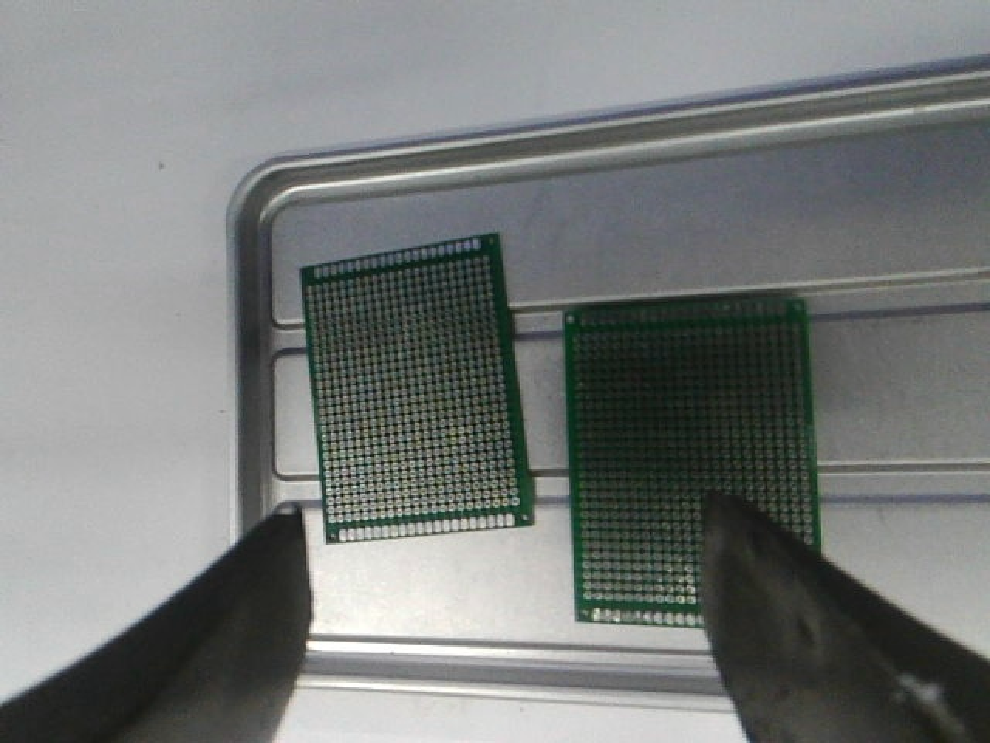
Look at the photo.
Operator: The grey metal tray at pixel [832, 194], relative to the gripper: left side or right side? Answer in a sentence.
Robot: In the photo, the grey metal tray at pixel [832, 194] is found to the right of the gripper.
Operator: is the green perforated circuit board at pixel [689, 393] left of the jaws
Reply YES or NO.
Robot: NO
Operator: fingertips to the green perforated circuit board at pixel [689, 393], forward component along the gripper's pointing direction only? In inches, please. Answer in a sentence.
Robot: The axial distance from the jaws to the green perforated circuit board at pixel [689, 393] is 3.3 in.
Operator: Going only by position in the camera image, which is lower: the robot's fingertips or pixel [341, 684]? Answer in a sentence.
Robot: Pixel [341, 684] is lower in the camera image.
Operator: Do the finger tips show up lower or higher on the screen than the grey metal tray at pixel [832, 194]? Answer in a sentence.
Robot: The finger tips are lower in the photo.
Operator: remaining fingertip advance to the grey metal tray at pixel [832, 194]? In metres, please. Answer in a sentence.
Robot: Counting only the direction the gripper points, the grey metal tray at pixel [832, 194] is ahead of the jaw tips by 0.098 m.
